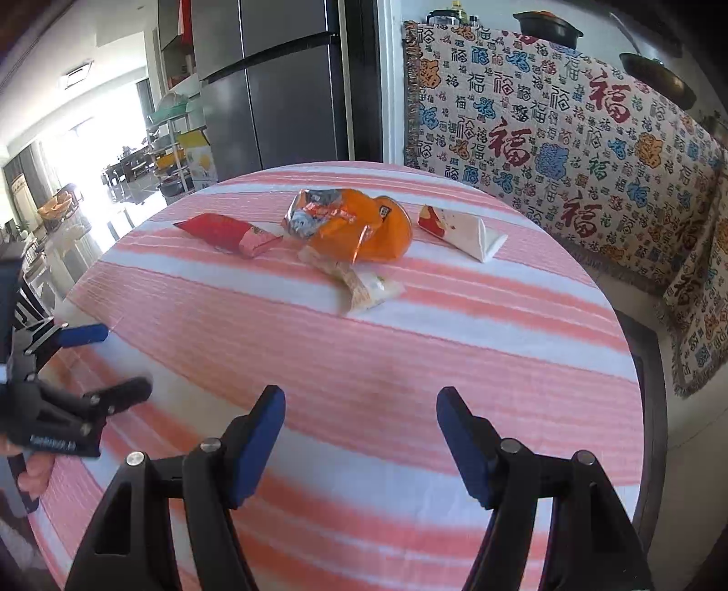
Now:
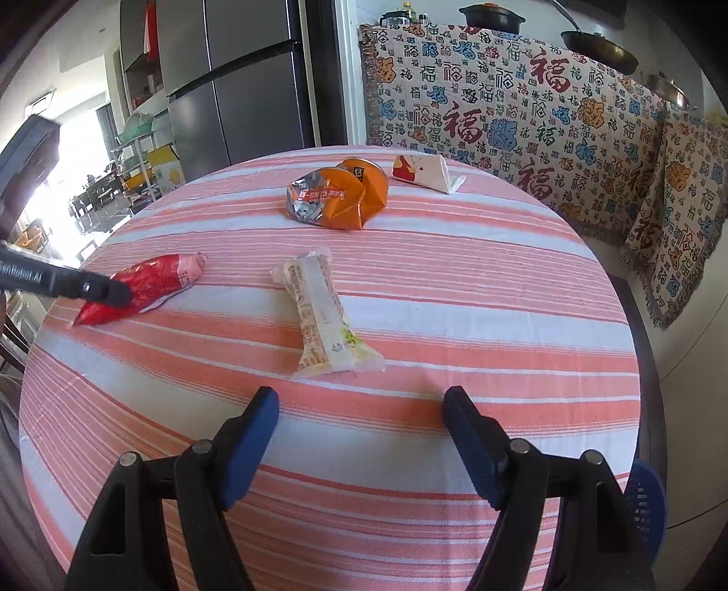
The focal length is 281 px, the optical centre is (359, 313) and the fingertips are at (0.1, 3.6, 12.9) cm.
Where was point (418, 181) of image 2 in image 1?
[448, 239]
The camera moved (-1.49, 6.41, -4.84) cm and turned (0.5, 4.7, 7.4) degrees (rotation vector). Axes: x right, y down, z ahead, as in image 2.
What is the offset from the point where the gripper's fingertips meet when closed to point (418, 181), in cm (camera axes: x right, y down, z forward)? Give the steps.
Match in image 1: (448, 239)
Lens distortion: too large to triangulate
Estimated depth ≈ 26.7 cm
Right of the camera ≈ 6.3 cm
Down from the camera ≈ -13.9 cm
Offset = (right, down, depth) − fingertips = (6.3, -13.9, 26.7) − (0.1, 3.6, 12.9) = (6.2, -17.5, 13.8) cm
If I closed now, would that point be between the fingertips? no
